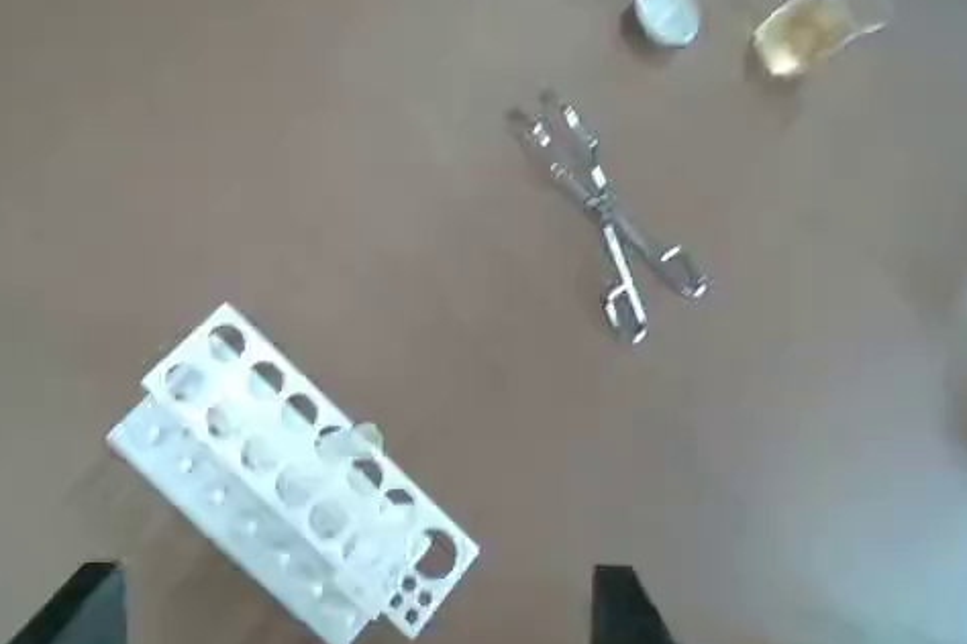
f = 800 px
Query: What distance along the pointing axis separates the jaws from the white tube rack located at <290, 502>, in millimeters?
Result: 298 millimeters
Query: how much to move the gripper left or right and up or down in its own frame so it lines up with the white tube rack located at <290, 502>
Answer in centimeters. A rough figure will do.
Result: left: 7 centimeters / down: 9 centimeters
